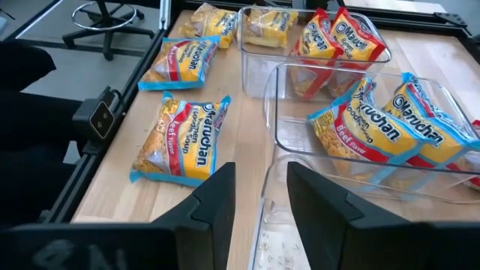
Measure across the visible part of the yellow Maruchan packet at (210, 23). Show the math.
Physical span ≈ 10.0 cm
Edges: (190, 17), (232, 31)
Span in the image = √((232 - 190)² + (31 - 17)²) = 44 px
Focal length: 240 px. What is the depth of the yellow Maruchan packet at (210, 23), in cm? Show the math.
Distance from the camera = focal length · physical span / span in the image = 240 · 10.0 / 44 = 54.5 cm
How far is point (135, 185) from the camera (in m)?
0.33
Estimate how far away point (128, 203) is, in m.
0.32
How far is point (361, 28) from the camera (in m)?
0.43
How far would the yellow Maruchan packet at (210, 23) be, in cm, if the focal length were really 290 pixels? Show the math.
Distance from the camera = focal length · physical span / span in the image = 290 · 10.0 / 44 = 65.9 cm
